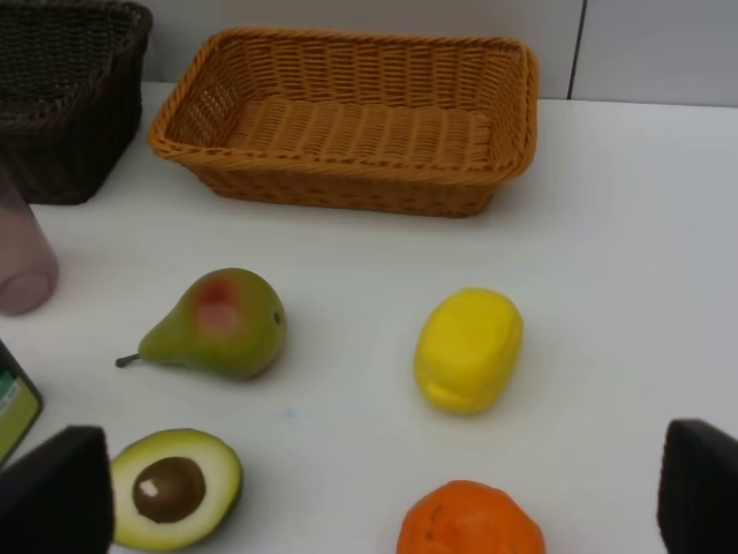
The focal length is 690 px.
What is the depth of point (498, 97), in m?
0.618
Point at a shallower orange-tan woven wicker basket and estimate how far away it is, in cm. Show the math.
Position in the image: (347, 186)
Edge pixels: (157, 113), (537, 130)
Apparent span = √((537 − 157)² + (130 − 113)²) = 380 px
Real span ≈ 29.6 cm
Depth = focal length × real span / apparent span = 690 × 29.6 / 380 = 53.7 cm
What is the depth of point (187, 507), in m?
0.369
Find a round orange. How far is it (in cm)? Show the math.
Position in the image: (472, 530)
Edge pixels: (405, 517), (529, 517)
Apparent span = 529 − 405 = 124 px
Real span ≈ 6.1 cm
Depth = focal length × real span / apparent span = 690 × 6.1 / 124 = 33.9 cm
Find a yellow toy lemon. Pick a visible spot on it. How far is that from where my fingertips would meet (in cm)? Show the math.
Where the fingertips would meet: at (395, 459), depth ≈ 12.0 cm
Yellow toy lemon: at (467, 350), depth ≈ 40.3 cm
Forward = object depth − fingertip depth = 40.3 − 12.0 = 28.3 cm
Right of the fingertips ≈ 5.3 cm
Down from the fingertips ≈ 0.9 cm
Distance = √(forward² + right² + down²) = √(28.3² + 5.3² + 0.9²) = 28.8 cm
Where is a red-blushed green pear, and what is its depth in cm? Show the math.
Position in the image: (217, 327)
Edge pixels: (170, 311), (286, 332)
Apparent span = √((286 − 170)² + (332 − 311)²) = 118 px
Real span ≈ 7.6 cm
Depth = focal length × real span / apparent span = 690 × 7.6 / 118 = 44.4 cm
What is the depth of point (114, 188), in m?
0.614
